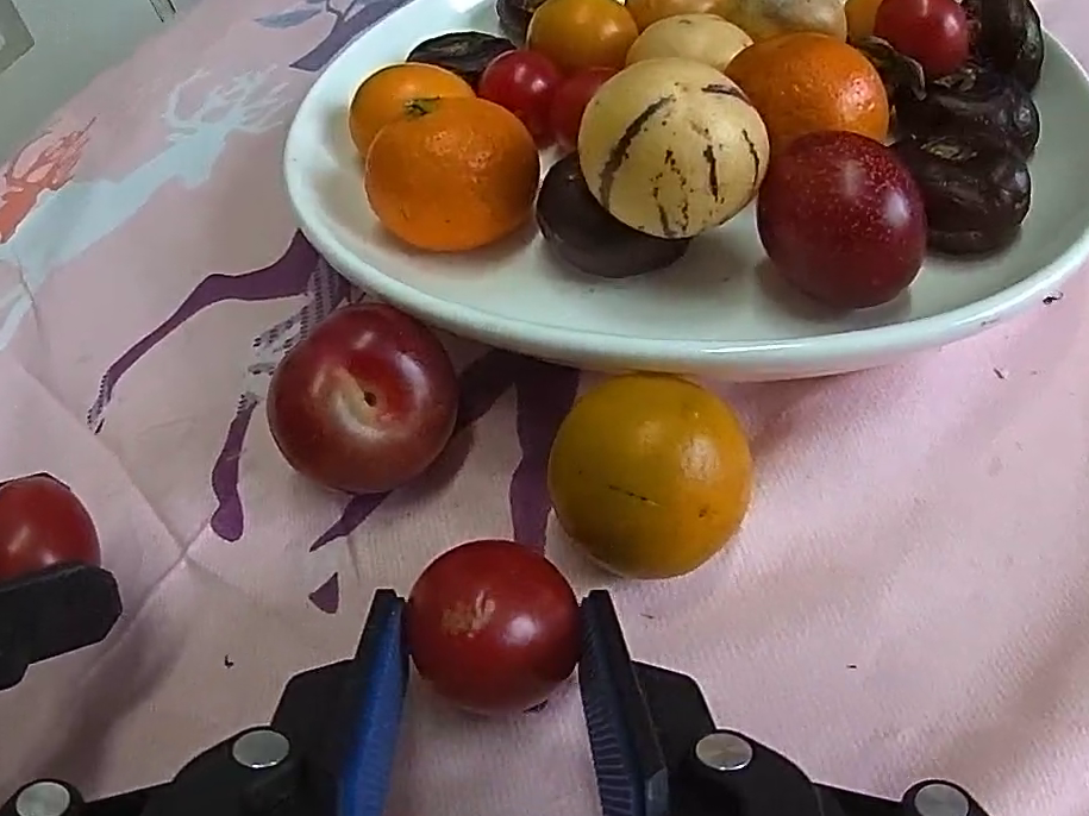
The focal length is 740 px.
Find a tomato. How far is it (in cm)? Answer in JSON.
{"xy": [495, 627], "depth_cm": 10.9}
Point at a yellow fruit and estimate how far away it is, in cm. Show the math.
Pixel: (648, 475)
Edges: (650, 372), (650, 578)
Apparent size = 578 - 372 = 206 px
Actual size: about 3.6 cm
Distance = focal length * actual size / apparent size = 740 * 3.6 / 206 = 12.9 cm
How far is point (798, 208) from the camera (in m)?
0.137
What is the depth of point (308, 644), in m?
0.147
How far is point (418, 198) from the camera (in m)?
0.175
